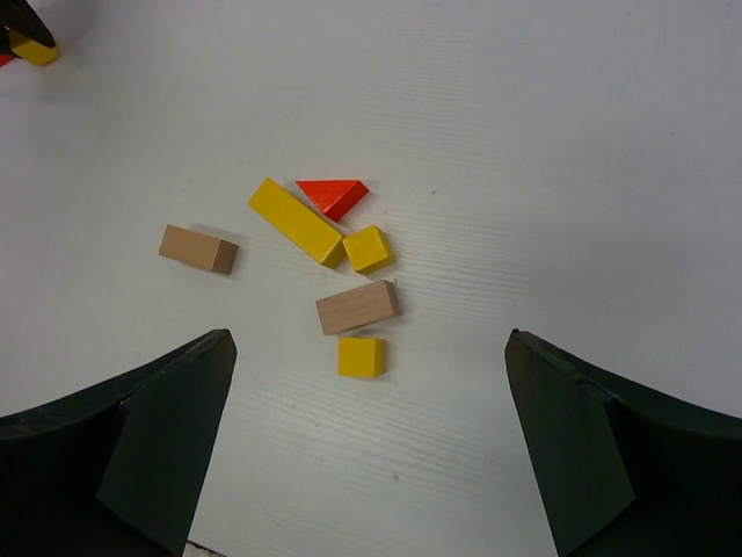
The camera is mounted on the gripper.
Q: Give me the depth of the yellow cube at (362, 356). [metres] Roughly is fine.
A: Roughly 0.29m.
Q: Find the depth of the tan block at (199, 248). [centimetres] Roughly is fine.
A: Roughly 34cm.
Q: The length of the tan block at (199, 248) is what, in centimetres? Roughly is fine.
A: Roughly 6cm.
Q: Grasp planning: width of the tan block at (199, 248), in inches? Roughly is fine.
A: Roughly 1in.
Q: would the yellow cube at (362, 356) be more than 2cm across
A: Yes.
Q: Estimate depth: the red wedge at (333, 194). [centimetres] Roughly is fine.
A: Roughly 31cm.
